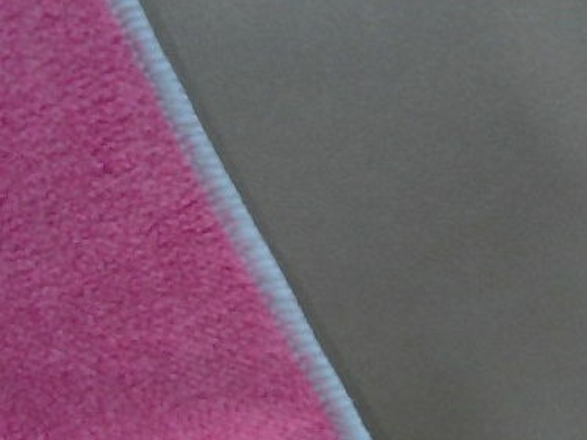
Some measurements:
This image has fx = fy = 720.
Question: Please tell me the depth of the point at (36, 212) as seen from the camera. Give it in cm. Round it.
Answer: 17 centimetres

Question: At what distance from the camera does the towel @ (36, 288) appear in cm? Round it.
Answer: 16 centimetres

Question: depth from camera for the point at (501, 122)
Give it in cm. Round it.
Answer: 16 centimetres

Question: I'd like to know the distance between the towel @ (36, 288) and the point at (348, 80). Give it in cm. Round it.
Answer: 8 centimetres

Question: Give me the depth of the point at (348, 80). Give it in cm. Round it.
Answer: 16 centimetres

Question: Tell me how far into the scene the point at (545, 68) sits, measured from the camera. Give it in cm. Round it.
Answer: 16 centimetres

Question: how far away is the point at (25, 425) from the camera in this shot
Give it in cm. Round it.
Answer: 16 centimetres

